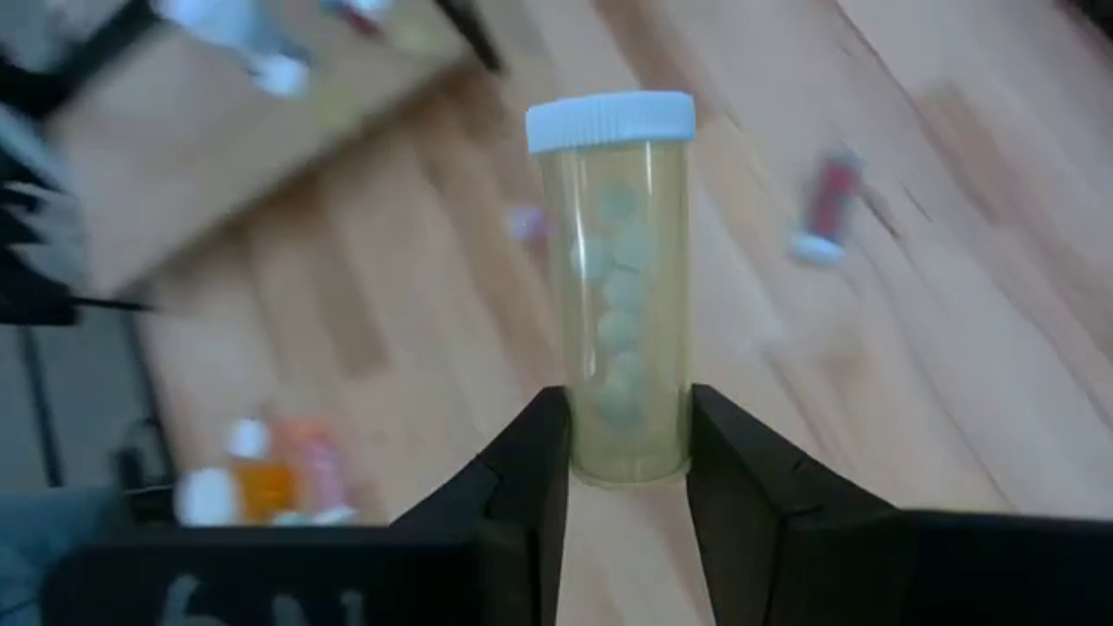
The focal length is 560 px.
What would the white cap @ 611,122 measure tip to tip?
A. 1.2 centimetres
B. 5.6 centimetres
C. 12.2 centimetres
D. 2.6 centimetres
D.
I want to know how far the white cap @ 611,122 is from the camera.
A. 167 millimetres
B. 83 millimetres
B.
